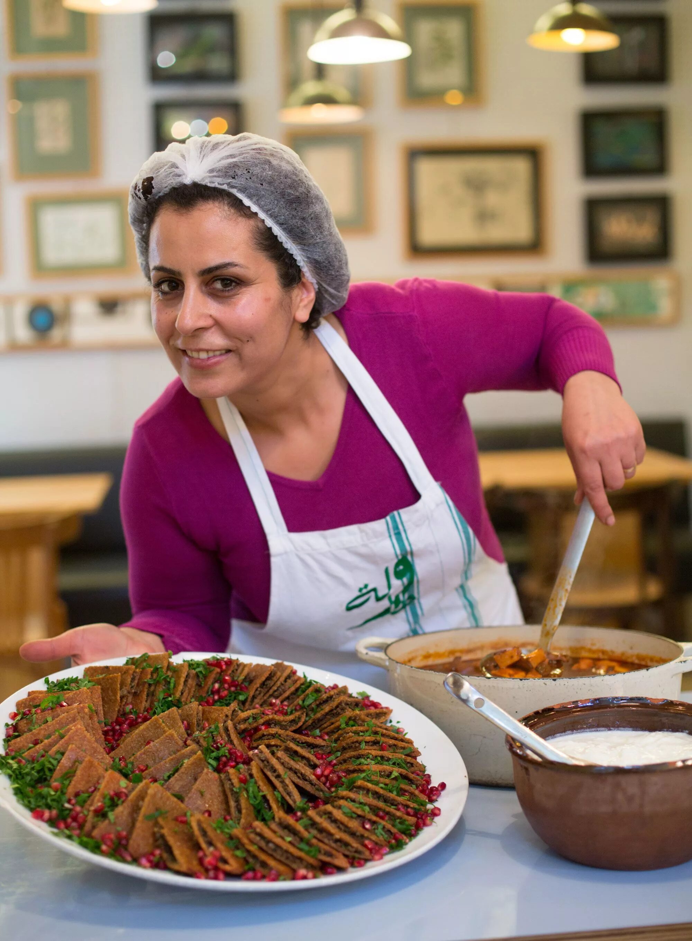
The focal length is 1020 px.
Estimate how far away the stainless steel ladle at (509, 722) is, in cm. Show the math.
Opposite edges: (445, 678), (568, 764)
Physical size ~ 15.9 cm
Size in pixels = sqrt((568 - 445)**2 + (764 - 678)**2) = 150 px
Depth = focal length * physical size / size in pixels = 1020 * 15.9 / 150 = 108.1 cm
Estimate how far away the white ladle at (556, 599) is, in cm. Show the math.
Opposite edges: (591, 505), (485, 675)
Physical size ~ 28.7 cm
Size in pixels = sqrt((591 - 485)**2 + (675 - 505)**2) = 200 px
Depth = focal length * physical size / size in pixels = 1020 * 28.7 / 200 = 146.4 cm
